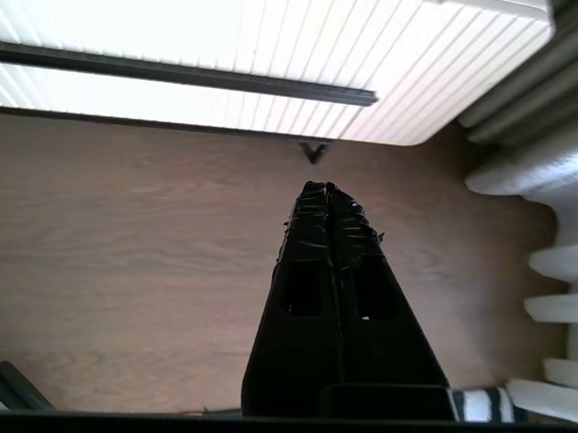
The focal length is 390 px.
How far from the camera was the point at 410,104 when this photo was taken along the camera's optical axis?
0.565 meters

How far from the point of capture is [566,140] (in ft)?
2.151

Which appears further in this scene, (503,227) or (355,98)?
(503,227)

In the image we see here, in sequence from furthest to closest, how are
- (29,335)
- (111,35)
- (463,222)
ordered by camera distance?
(463,222), (29,335), (111,35)

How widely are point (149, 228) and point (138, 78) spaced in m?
0.284

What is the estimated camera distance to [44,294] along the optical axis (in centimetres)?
62.2

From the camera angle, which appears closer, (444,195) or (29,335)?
(29,335)

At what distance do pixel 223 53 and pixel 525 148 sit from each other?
611 mm

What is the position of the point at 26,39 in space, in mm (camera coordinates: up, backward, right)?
(199, -430, -294)

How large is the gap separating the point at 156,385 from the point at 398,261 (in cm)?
49.8

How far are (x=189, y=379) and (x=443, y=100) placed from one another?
1.909 ft

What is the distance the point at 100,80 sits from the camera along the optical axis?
0.501 m

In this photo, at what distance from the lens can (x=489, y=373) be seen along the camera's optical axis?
748mm

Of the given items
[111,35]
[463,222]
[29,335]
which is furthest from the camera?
[463,222]

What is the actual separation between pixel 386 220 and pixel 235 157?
33.2 centimetres

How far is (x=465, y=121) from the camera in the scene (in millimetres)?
881

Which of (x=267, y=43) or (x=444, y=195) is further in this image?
(x=444, y=195)

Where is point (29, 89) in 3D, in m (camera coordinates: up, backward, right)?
(0.173, -0.523, -0.353)

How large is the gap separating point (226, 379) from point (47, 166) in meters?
0.483

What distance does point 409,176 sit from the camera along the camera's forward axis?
0.834 metres

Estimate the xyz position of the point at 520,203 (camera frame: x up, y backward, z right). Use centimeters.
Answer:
(3.0, -88.7, 53.4)

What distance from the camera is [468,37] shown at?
0.433m

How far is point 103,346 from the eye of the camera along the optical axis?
616 millimetres
